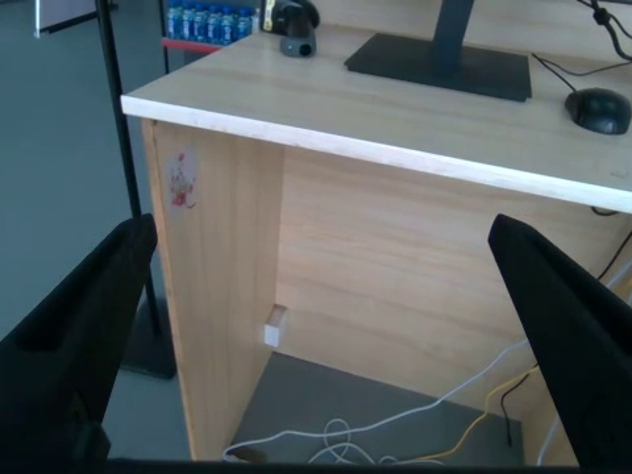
<question>How far is the spot at (453, 400) from me, looking through this camera?
a. 114.9 centimeters
b. 69.8 centimeters
c. 42.4 centimeters
d. 189.1 centimeters</question>
<answer>a</answer>
<question>Estimate the camera's range to the spot at (63, 191).
a. 172.3 centimeters
b. 57.2 centimeters
c. 99.3 centimeters</question>
<answer>a</answer>
<question>The spot at (549, 263) or the spot at (512, 55), which one's closer?
a. the spot at (549, 263)
b. the spot at (512, 55)</question>
<answer>a</answer>
<question>From the camera's point of view, which is nearer: the spot at (240, 340) or the spot at (362, 24)?
a. the spot at (240, 340)
b. the spot at (362, 24)</question>
<answer>b</answer>
<question>Between the spot at (63, 191) and the spot at (512, 55), how far is it?
a. 533.9 centimeters
b. 173.3 centimeters
c. 98.7 centimeters
d. 304.2 centimeters</question>
<answer>b</answer>
